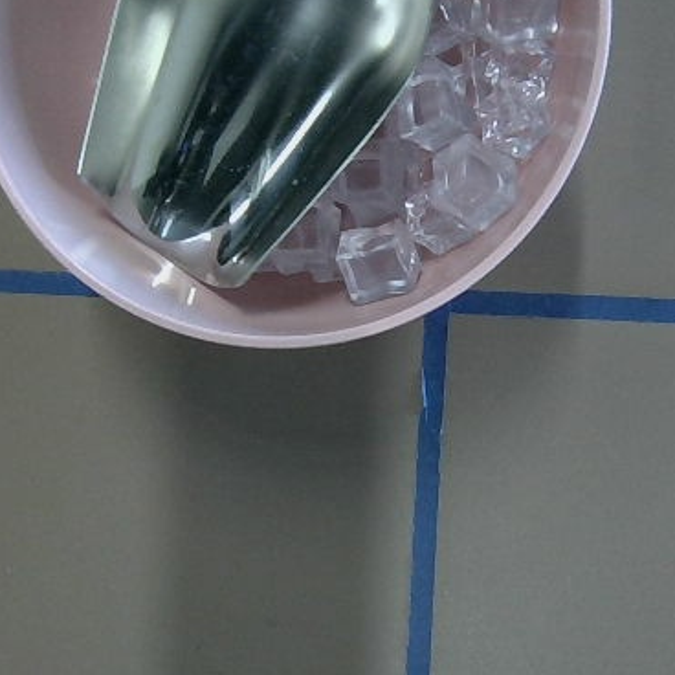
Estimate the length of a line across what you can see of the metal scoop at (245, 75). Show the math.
Physical span ≈ 9.3 cm
Endpoints: (109, 41), (386, 112)
Apparent span = sqrt((386 - 109)^2 + (112 - 41)^2) = 286 px
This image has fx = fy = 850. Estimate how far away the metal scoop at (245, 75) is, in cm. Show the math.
Depth = focal length * physical span / apparent span = 850 * 9.3 / 286 = 27.6 cm
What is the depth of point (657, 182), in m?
0.344
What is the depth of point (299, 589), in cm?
35.6
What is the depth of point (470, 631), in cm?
35.1
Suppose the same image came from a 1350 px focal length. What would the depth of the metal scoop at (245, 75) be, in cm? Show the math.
Depth = focal length * physical span / apparent span = 1350 * 9.3 / 286 = 43.9 cm
